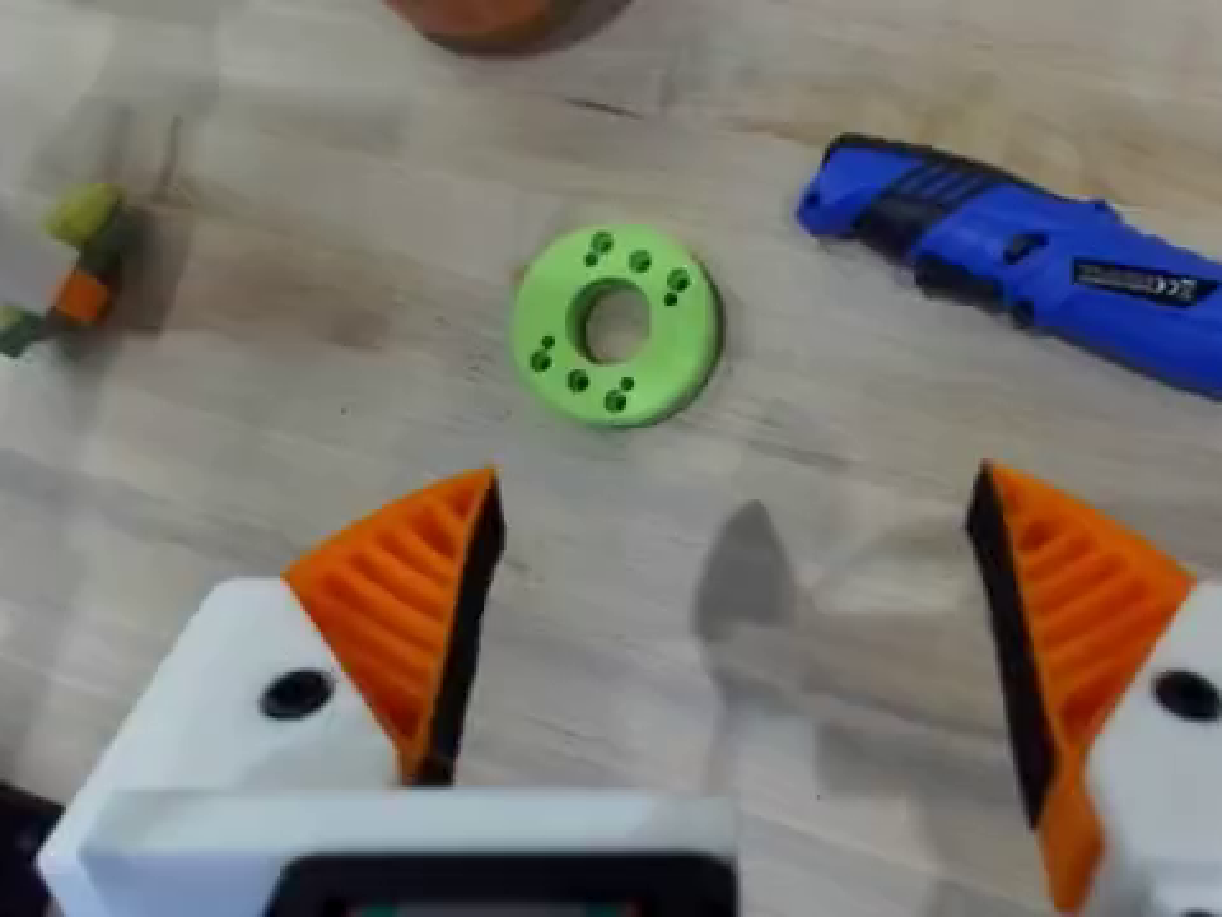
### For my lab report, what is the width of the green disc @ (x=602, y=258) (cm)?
About 8.9 cm across.

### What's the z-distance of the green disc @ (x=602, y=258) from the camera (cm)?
I'd estimate 40.0 cm.

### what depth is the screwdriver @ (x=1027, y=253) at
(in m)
It's 0.352 m away.

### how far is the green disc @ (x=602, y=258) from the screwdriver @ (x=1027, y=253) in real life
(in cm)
Best guess: 17.4 cm.

